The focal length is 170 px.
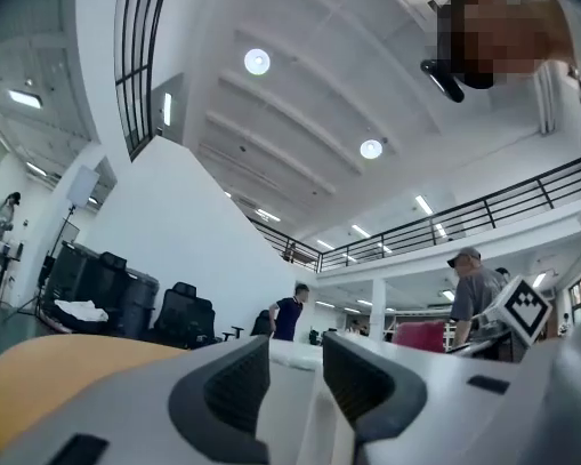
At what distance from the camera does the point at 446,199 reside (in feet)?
14.811

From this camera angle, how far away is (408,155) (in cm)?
456.6

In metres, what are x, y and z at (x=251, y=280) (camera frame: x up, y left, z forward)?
(-0.907, 0.744, 3.157)

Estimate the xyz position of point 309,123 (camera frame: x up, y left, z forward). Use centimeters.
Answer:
(333.4, -57.1, 486.9)

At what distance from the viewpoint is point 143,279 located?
1681 mm

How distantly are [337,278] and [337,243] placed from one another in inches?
167.07

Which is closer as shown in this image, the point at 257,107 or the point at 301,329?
the point at 257,107

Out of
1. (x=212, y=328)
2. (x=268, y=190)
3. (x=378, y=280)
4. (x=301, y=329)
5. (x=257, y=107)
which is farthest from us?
(x=268, y=190)

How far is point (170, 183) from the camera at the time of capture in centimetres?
282.0

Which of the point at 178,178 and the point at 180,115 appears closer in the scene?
the point at 178,178

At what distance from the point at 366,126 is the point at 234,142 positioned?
4.479 metres

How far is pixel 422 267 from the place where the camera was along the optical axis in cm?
303.7

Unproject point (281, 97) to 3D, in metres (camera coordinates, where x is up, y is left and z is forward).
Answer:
(3.943, 0.282, 4.416)

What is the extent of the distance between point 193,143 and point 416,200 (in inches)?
317.82

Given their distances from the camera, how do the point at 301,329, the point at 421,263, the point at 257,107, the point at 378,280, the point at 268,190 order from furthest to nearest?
the point at 268,190 → the point at 301,329 → the point at 257,107 → the point at 378,280 → the point at 421,263

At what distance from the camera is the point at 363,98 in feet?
12.450

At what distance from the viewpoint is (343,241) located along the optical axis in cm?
877.8

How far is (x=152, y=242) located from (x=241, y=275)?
1637 mm

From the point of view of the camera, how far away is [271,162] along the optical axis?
6.457 meters

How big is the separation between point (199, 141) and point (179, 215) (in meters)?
4.365

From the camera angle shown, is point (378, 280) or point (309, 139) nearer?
point (378, 280)

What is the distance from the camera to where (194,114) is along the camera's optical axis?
422.5cm

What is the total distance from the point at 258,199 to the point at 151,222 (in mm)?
6064
